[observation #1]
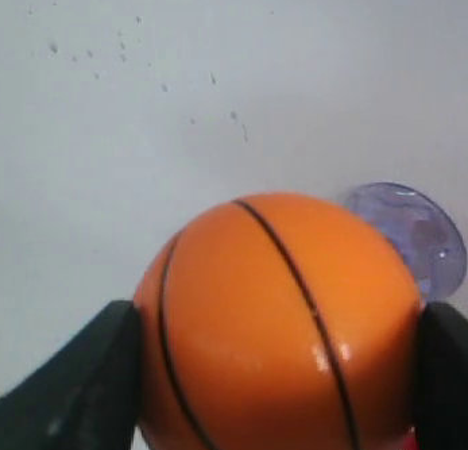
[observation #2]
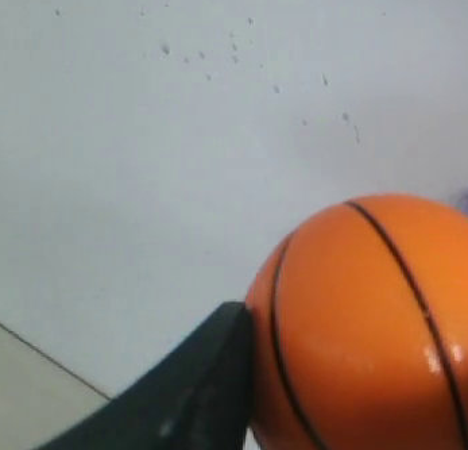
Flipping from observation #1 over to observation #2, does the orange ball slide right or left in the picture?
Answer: Right.
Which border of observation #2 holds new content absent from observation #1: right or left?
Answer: Left.
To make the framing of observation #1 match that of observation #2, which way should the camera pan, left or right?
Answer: Left.
